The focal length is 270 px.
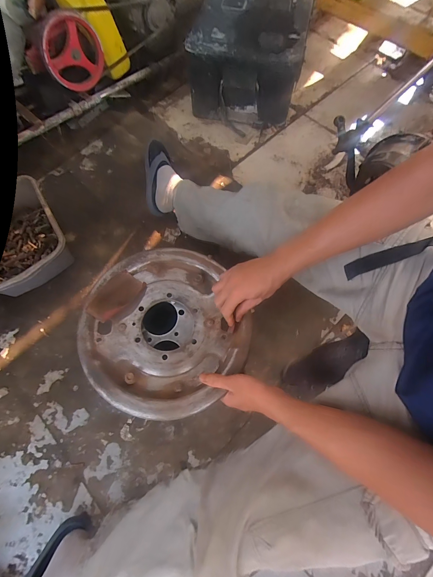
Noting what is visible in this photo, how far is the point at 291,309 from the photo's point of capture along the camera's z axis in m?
0.82

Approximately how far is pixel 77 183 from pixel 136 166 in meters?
0.21

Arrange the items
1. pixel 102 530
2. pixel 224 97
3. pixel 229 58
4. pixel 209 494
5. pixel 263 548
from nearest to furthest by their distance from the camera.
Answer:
1. pixel 263 548
2. pixel 209 494
3. pixel 102 530
4. pixel 229 58
5. pixel 224 97

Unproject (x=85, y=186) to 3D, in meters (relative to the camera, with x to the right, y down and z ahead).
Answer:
(-0.445, -0.348, 0.915)

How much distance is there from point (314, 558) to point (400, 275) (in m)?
0.37

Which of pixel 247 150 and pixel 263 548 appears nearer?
pixel 263 548

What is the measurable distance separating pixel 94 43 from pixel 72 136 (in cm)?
30.3

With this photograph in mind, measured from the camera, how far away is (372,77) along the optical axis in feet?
3.69

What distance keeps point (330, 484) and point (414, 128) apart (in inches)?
47.03

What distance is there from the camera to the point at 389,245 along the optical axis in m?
0.41

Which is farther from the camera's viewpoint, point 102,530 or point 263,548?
point 102,530

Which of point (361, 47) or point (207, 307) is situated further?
point (361, 47)

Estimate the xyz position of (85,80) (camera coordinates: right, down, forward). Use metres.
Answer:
(-0.413, -0.654, 0.845)

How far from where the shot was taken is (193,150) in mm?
990

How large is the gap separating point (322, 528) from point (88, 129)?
4.098 ft

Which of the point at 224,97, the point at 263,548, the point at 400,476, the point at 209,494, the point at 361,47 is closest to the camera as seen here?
the point at 400,476

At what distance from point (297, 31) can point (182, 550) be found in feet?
4.25

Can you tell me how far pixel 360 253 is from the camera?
433 millimetres

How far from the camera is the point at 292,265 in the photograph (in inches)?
16.07

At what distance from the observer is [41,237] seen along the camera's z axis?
0.78 metres

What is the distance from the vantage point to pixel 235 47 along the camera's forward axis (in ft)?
2.73

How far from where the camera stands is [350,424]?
0.33 m

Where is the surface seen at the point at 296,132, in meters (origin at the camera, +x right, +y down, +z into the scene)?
(0.297, -0.584, 1.028)
